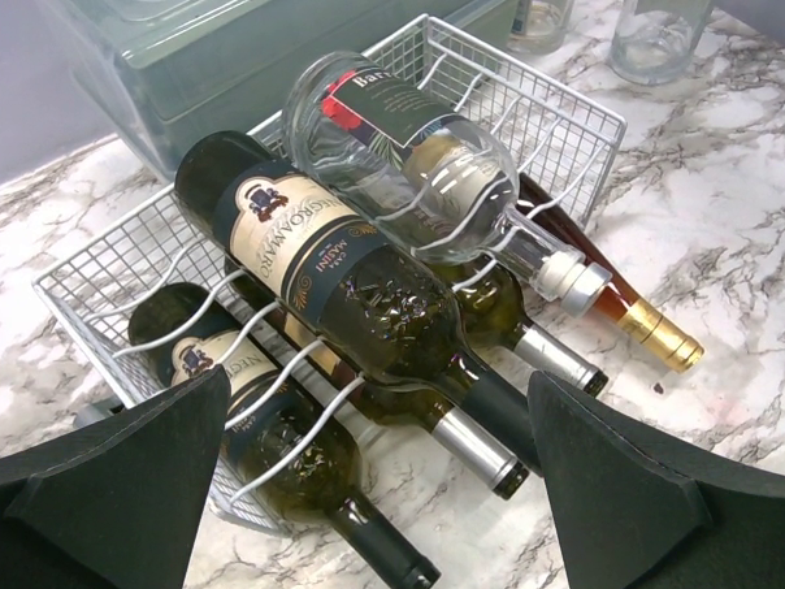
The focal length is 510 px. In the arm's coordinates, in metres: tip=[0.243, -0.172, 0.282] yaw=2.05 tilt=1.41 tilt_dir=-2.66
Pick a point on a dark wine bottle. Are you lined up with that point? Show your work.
Dark wine bottle: at (332, 259)
Spot straight below the gripper: (410, 528)
Gap right in the image ≈ -0.036 m
Gap up in the image ≈ 0.113 m
Image right, in the arm's axes = (cos(yaw), sin(yaw)) = (cos(2.05), sin(2.05)) = (-0.461, 0.887)
Image up, in the arm's axes = (-sin(yaw), cos(yaw)) = (-0.887, -0.461)
Move = gap right × image right + gap up × image up = -0.036 × (-0.461, 0.887) + 0.113 × (-0.887, -0.461) = (-0.084, -0.084) m
New position = tip + move = (0.243, -0.172) + (-0.084, -0.084) = (0.159, -0.256) m
Length of the move = √((-0.084)² + (-0.084)²) = 0.119 m
Lined up (within 0.02 m)? 0.119 ≥ 0.02, so no
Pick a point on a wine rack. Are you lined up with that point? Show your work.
Wine rack: at (553, 109)
Spot straight below the gripper: (410, 528)
Gap right in the image ≈ 0.122 m
Gap up in the image ≈ 0.288 m
Image right, in the arm's axes = (cos(yaw), sin(yaw)) = (cos(2.05), sin(2.05)) = (-0.461, 0.887)
Image up, in the arm's axes = (-sin(yaw), cos(yaw)) = (-0.887, -0.461)
Move = gap right × image right + gap up × image up = 0.122 × (-0.461, 0.887) + 0.288 × (-0.887, -0.461) = (-0.312, -0.025) m
New position = tip + move = (0.243, -0.172) + (-0.312, -0.025) = (-0.069, -0.197) m
Length of the move = √((-0.312)² + (-0.025)²) = 0.313 m
Lined up (within 0.02 m)? 0.313 ≥ 0.02, so no
